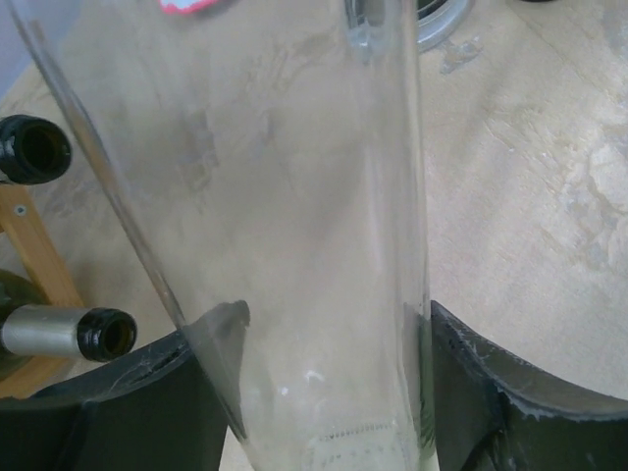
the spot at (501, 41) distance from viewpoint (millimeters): 287
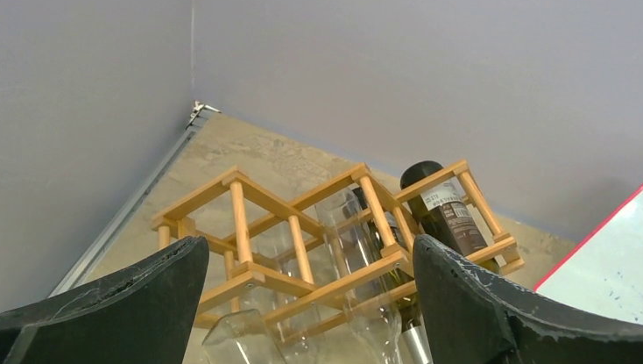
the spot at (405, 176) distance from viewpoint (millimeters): 574
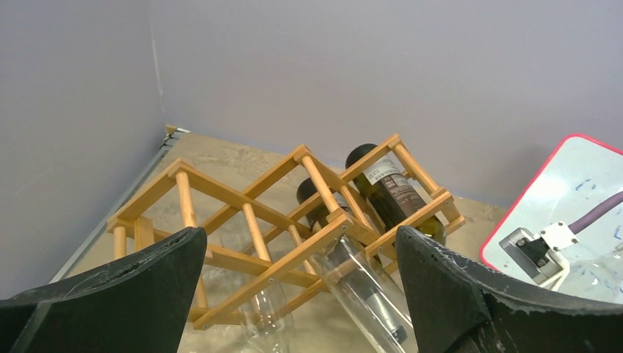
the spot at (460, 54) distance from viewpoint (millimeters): 564
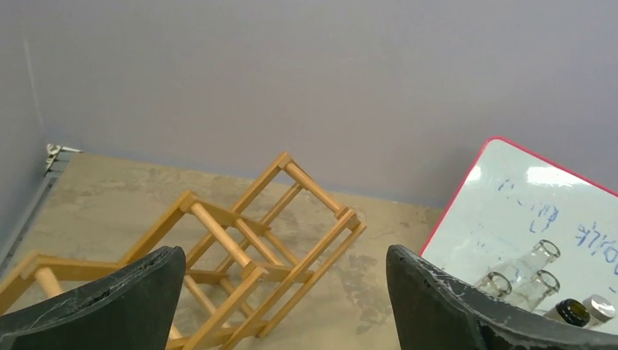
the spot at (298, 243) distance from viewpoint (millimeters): 716
